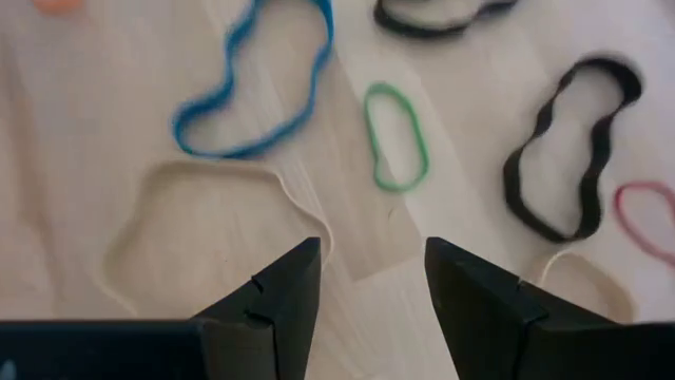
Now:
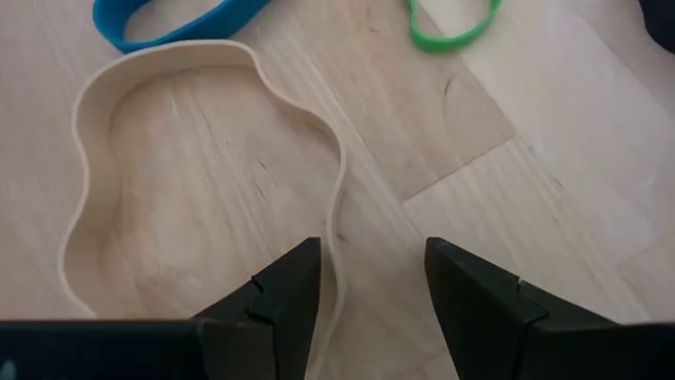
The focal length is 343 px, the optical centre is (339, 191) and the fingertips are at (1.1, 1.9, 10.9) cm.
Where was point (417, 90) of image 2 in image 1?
[372, 212]
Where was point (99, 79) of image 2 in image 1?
[163, 165]
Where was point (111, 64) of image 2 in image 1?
[174, 159]
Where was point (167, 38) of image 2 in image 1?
[220, 153]
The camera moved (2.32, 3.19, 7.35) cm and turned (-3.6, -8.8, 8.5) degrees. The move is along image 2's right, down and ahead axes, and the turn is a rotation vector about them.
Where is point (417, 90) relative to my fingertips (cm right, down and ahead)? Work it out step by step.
Same point in image 1: (372, 212)
Lens distortion: small
With the camera's turn undone = (372, 212) rotated by (3.6, 8.8, -8.5) degrees = (427, 182)
Shift in y = 182 − 90 = 92 px
Pixels from centre = 182 − 191 = -9 px
Depth = (focal length × move down − pixels from centre × move ahead) ÷ shift = (343 × 3.19 − (-9) × 7.35) ÷ 92 = (1094.17 − (-66.15)) ÷ 92 = 1160.32 ÷ 92 = 12.6 cm
Right of the camera = (x − centre x) × depth ÷ focal length = (417 − 339) × 12.6 ÷ 343 = 2.9 cm
Down from the camera = (y − centre y) × depth ÷ focal length = (90 − 191) × 12.6 ÷ 343 = -3.7 cm
Offset = (right, down, depth) − fingertips = (2.9, -3.7, 12.6) − (1.1, 1.9, 10.9) = (1.8, -5.6, 1.7) cm
Between the fingers? no
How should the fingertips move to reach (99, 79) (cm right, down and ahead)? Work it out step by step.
Same point in image 1: (163, 165)
Lens distortion: small
With the camera's turn undone = (163, 165) rotated by (3.6, 8.8, -8.5) degrees = (221, 167)
Shift in x = 221 − 99 = 122 px
Pixels from centre = 221 − 339 = -118 px
Depth = (focal length × move right − pixels from centre × move ahead) ÷ shift = (343 × 2.32 − (-118) × 7.35) ÷ 122 = (795.76 − (-867.3)) ÷ 122 = 1663.06 ÷ 122 = 13.6 cm
Right of the camera = (x − centre x) × depth ÷ focal length = (99 − 339) × 13.6 ÷ 343 = -9.5 cm
Down from the camera = (y − centre y) × depth ÷ focal length = (79 − 191) × 13.6 ÷ 343 = -4.4 cm
Offset = (right, down, depth) − fingertips = (-9.5, -4.4, 13.6) − (1.1, 1.9, 10.9) = (-10.6, -6.3, 2.7) cm
Between the fingers? no
